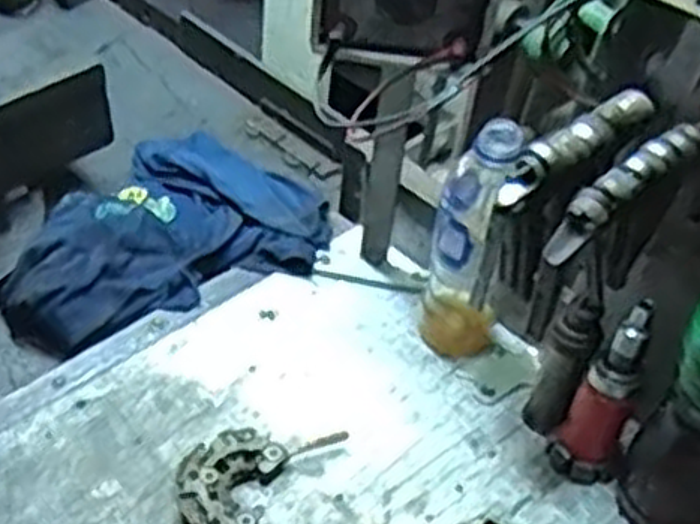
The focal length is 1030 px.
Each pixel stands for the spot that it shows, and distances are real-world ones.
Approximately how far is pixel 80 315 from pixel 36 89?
21.2 cm

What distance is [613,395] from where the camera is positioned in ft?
2.439

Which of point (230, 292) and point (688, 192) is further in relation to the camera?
point (230, 292)

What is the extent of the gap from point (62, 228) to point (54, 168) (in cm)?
10.3

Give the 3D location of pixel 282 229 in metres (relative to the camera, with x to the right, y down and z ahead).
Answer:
(-0.063, -0.029, 0.956)

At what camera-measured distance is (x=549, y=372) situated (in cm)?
78.7

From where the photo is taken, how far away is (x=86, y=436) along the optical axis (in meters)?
0.778

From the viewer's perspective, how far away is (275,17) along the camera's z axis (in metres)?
1.282

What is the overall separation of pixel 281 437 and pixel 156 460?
97 millimetres

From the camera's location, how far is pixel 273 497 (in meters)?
0.749

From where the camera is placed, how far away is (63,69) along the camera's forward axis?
91.5 cm

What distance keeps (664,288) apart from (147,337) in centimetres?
39.7

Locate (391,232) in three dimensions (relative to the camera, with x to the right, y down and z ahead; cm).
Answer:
(3.4, -2.5, 92.3)

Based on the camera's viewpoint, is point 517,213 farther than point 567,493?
No

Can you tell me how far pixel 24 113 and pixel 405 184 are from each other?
0.342 meters

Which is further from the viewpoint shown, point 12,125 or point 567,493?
point 12,125

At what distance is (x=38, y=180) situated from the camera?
964 mm

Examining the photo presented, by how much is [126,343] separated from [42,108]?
23.6cm

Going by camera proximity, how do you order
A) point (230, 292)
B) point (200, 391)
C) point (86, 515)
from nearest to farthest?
point (86, 515) < point (200, 391) < point (230, 292)

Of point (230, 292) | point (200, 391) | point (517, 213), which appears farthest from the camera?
point (230, 292)

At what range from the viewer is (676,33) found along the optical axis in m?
0.659

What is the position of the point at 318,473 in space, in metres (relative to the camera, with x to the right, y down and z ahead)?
(-0.024, 0.157, 0.769)

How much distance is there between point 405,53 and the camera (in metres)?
0.728
